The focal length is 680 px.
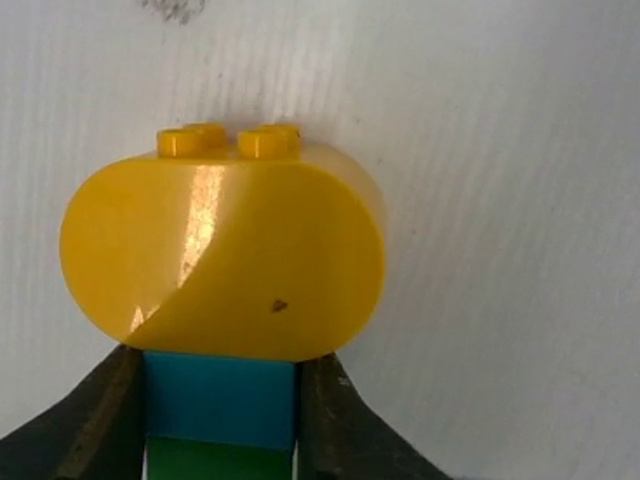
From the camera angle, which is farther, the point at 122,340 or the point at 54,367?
the point at 54,367

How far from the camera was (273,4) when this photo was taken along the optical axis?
0.473 ft

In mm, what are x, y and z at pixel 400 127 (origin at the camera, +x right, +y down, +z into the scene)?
(16, -23, 146)

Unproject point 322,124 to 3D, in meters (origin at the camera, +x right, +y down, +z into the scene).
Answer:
(0.000, -0.024, 0.148)

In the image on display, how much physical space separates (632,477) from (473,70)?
9.5cm

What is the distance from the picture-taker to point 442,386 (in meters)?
0.16

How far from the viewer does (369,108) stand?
0.479 feet

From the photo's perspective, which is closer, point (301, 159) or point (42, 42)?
point (301, 159)

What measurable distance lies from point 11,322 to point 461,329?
0.11 m

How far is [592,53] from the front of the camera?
0.14m

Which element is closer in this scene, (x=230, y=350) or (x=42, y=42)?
(x=230, y=350)

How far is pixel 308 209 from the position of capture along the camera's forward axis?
119 mm

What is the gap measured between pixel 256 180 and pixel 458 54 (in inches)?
2.04

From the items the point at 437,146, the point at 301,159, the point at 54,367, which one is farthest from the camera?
the point at 54,367

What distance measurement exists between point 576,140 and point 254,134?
0.06 m

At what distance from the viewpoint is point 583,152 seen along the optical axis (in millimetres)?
142

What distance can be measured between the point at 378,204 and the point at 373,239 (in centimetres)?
1.7

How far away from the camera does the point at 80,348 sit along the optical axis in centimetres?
16.8

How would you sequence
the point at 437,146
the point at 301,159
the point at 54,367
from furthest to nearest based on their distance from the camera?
1. the point at 54,367
2. the point at 437,146
3. the point at 301,159

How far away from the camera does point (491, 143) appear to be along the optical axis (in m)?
0.14

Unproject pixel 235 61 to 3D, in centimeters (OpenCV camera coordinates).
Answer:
(-1.8, -3.8, 14.8)

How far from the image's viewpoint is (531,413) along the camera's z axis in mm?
154

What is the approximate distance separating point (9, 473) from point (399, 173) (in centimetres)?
9.9
